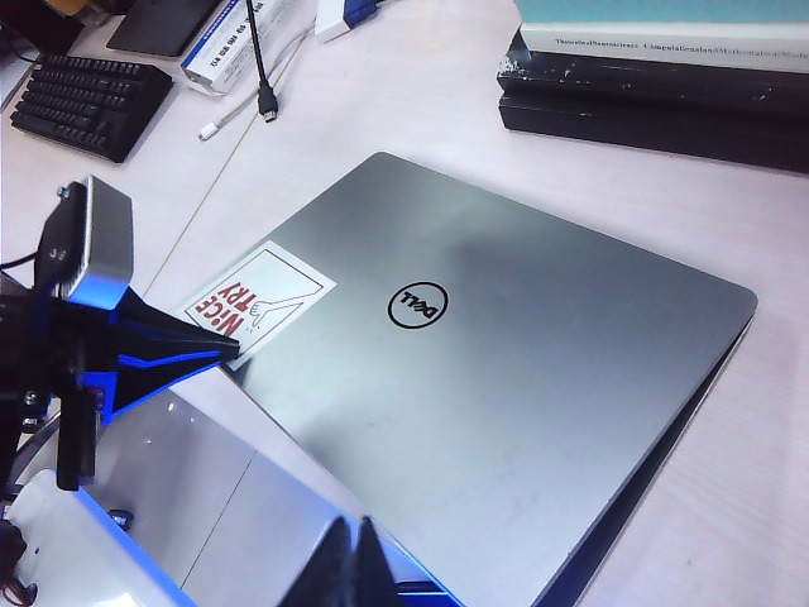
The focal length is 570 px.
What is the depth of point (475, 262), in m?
0.40
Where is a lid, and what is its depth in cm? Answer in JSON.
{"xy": [506, 381], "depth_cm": 32.9}
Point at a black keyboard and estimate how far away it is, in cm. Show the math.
Location: (89, 103)
Edges: (76, 146), (106, 60)
Apparent size = sqrt((106 - 76)^2 + (146 - 60)^2) = 91 px
Real size ≈ 13.2 cm
Distance from the camera = focal length * real size / apparent size = 570 * 13.2 / 91 = 82.7 cm
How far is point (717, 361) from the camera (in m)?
0.31
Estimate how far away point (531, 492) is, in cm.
28.4
